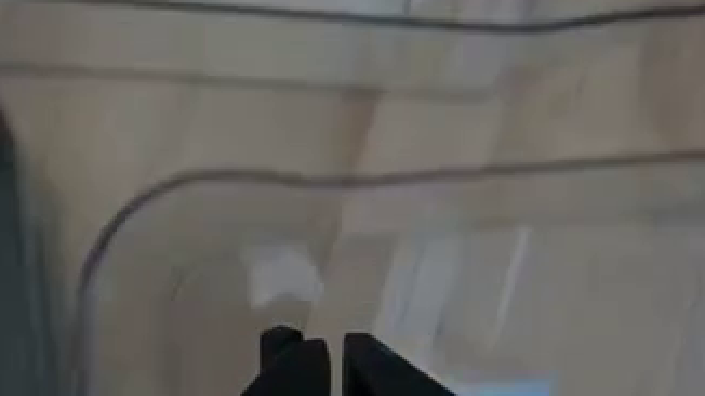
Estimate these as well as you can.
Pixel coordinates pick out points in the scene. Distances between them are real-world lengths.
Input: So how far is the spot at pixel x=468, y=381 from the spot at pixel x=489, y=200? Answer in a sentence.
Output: The spot at pixel x=468, y=381 and the spot at pixel x=489, y=200 are 7.0 cm apart.
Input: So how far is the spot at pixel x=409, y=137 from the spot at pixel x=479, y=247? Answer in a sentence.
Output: The spot at pixel x=409, y=137 and the spot at pixel x=479, y=247 are 5.0 cm apart.
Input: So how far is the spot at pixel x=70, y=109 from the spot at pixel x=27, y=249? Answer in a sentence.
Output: The spot at pixel x=70, y=109 and the spot at pixel x=27, y=249 are 5.3 cm apart.
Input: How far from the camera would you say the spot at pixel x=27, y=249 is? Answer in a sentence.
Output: Judging by eye, the spot at pixel x=27, y=249 is 23.8 cm from the camera.
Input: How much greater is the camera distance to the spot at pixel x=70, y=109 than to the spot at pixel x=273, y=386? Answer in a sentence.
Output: The front-to-back separation from the spot at pixel x=273, y=386 back to the spot at pixel x=70, y=109 is 16.7 cm.
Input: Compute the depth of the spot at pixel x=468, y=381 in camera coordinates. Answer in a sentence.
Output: In this image, the depth of the spot at pixel x=468, y=381 is roughly 26.8 cm.
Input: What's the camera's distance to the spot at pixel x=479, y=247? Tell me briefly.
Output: The spot at pixel x=479, y=247 sits 27.7 cm from the camera.
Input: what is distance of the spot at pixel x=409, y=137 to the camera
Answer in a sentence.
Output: Seen from the camera, the spot at pixel x=409, y=137 lies at a depth of 27.6 cm.
